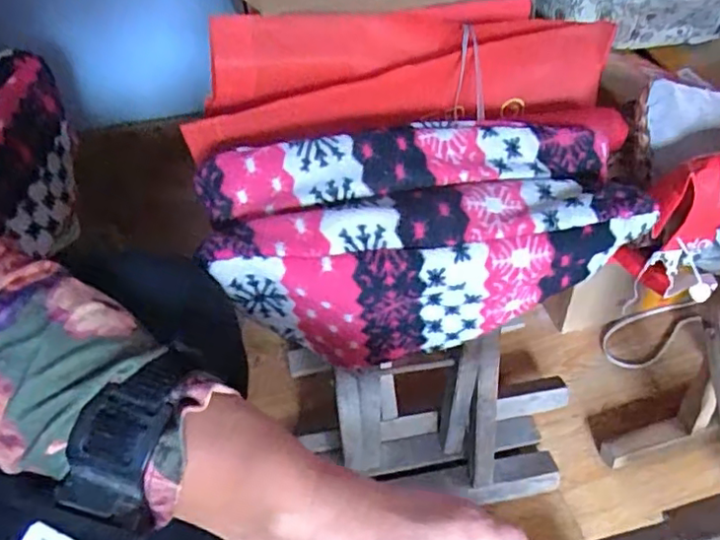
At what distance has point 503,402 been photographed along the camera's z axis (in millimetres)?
711

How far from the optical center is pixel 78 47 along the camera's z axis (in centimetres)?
99.2

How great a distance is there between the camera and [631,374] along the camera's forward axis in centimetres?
77.8

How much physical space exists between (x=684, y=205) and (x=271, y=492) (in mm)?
363

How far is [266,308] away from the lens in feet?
1.469

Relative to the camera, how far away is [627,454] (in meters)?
0.683

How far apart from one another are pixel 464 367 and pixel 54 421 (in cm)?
36.5

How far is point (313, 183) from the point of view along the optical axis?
0.441 m

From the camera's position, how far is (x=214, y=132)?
479mm

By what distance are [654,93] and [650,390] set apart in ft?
1.411

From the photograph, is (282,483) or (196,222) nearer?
(282,483)

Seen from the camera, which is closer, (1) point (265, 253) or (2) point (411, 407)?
(1) point (265, 253)

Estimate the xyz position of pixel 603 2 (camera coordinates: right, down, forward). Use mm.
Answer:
(276, -304, 651)

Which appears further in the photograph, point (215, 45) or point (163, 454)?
point (215, 45)

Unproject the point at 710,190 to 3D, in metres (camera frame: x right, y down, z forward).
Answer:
(0.264, -0.060, 0.434)

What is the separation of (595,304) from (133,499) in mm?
670

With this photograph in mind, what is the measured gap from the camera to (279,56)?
0.488 m

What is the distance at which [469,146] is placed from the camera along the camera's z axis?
1.477ft

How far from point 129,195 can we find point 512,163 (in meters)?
0.725

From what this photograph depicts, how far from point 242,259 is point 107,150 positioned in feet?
2.292

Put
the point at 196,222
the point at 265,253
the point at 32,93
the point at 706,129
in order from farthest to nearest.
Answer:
the point at 196,222
the point at 32,93
the point at 706,129
the point at 265,253

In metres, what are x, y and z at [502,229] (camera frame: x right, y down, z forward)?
(0.098, -0.028, 0.408)

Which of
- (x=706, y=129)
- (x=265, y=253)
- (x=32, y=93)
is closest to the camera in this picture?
(x=265, y=253)
